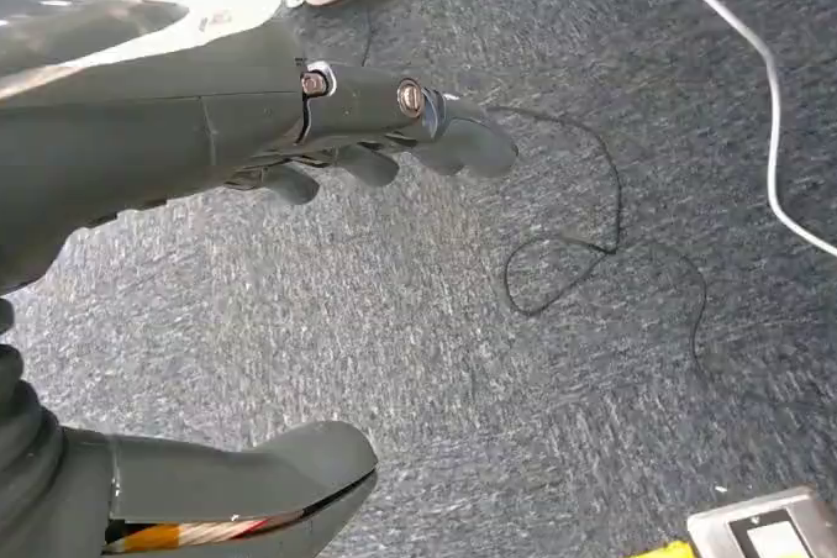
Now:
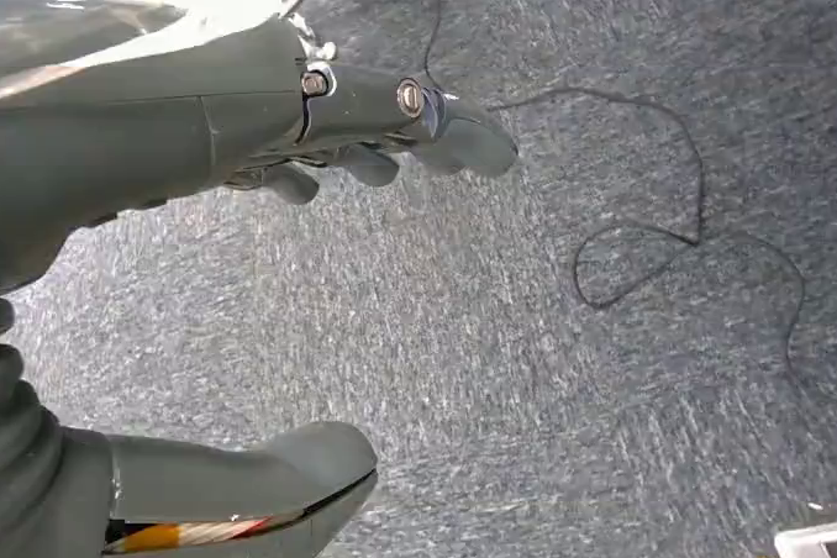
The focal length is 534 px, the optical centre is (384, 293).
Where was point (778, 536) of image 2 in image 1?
[689, 518]
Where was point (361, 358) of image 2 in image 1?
[313, 372]
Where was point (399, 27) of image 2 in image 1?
[343, 51]
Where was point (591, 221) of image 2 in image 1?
[522, 233]
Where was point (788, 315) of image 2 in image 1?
[695, 315]
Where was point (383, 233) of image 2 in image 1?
[332, 251]
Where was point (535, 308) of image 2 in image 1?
[473, 317]
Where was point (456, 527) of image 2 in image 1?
[405, 529]
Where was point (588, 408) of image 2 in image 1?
[522, 409]
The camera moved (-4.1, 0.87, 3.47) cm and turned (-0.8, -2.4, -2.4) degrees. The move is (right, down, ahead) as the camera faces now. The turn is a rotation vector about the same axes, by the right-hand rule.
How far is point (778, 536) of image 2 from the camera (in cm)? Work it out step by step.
Match in image 1: (689, 518)
Lens distortion: small
Corrected for the turn = (689, 518) rotated by (0.8, 2.4, 2.4) degrees = (708, 528)
Shift in x = 708 - 778 = -70 px
Pixels from centre = 708 - 384 = 324 px
Depth = (focal length * move right - pixels from centre * move ahead) / shift = (534 * (-4.1) - 324 * 3.47) / (-70) = (-2189.4 - 1124.28) / (-70) = -3313.68 / (-70) = 47.3 cm
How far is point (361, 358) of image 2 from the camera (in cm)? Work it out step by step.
Match in image 1: (313, 372)
Lens distortion: small
Corrected for the turn = (313, 372) rotated by (0.8, 2.4, 2.4) degrees = (333, 361)
Shift in x = 333 - 361 = -28 px
Pixels from centre = 333 - 384 = -51 px
Depth = (focal length * move right - pixels from centre * move ahead) / shift = (534 * (-4.1) - (-51) * 3.47) / (-28) = (-2189.4 - (-176.97)) / (-28) = -2012.43 / (-28) = 71.9 cm
